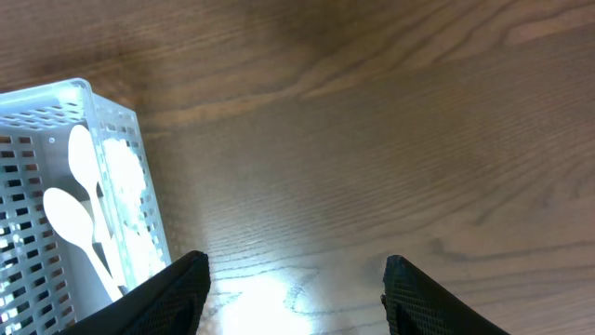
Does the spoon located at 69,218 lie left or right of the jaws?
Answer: Left.
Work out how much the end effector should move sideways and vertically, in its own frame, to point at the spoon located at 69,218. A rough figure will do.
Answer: Move 9 in to the left and 4 in down.
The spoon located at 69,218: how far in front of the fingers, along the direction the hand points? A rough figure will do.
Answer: 7 in or so.
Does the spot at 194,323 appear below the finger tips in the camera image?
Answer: Yes.
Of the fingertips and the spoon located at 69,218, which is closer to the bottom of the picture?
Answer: The fingertips are nearer the bottom of the picture than the spoon located at 69,218.
